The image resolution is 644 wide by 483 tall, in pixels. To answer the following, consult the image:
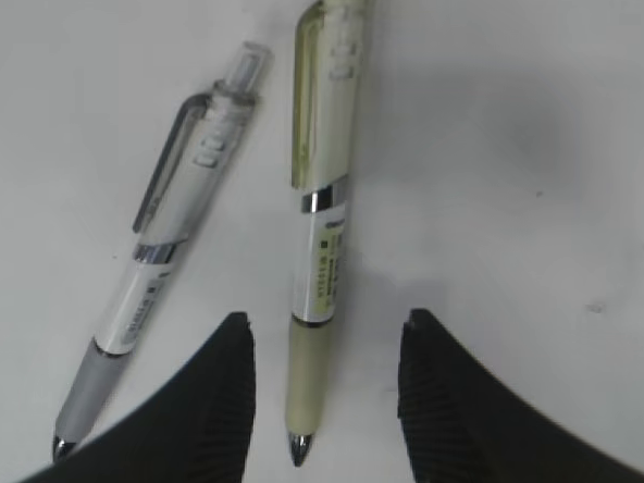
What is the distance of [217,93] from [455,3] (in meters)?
0.06

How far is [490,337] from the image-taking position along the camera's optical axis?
0.15 meters

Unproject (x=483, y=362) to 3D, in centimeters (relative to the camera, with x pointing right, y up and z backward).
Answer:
(4.7, -3.5, -15.8)

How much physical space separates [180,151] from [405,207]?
0.06m

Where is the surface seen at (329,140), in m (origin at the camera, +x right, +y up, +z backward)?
(0.002, 0.024, -0.127)

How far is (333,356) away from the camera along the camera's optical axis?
0.16 metres

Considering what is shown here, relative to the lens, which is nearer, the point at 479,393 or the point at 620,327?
the point at 479,393

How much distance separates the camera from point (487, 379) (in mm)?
88

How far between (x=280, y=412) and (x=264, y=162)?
8.2 cm

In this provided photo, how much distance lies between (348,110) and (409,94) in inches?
0.62

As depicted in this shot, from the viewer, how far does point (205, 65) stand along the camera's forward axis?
0.427ft

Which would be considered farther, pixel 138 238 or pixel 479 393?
pixel 138 238

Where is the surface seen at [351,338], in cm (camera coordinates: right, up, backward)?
(0.9, -2.9, -15.9)

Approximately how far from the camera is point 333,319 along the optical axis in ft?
0.49

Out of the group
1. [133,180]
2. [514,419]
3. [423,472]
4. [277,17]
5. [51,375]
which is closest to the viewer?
[514,419]

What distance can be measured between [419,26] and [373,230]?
0.172 ft

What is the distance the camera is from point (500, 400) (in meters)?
0.08

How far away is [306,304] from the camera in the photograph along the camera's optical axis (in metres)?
0.14

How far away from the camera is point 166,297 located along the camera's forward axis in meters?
0.16

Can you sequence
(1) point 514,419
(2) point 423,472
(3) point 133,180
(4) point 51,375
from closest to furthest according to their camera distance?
(1) point 514,419 < (2) point 423,472 < (3) point 133,180 < (4) point 51,375

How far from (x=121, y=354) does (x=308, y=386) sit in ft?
0.18

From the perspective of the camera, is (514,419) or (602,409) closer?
(514,419)

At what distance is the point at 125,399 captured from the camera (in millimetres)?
177
